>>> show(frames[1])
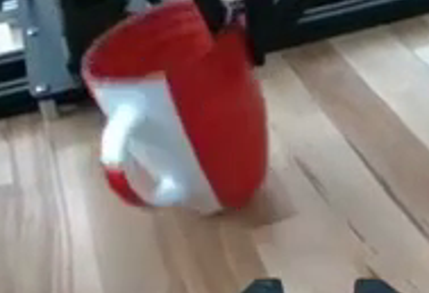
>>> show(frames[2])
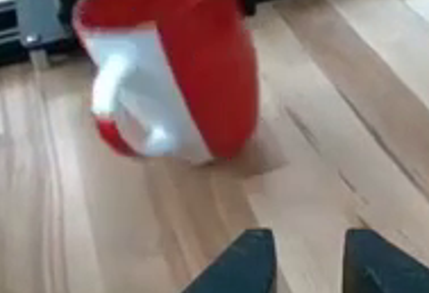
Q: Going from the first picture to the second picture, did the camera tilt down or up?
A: down
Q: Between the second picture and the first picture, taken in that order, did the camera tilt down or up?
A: up
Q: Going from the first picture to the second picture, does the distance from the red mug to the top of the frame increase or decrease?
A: decrease
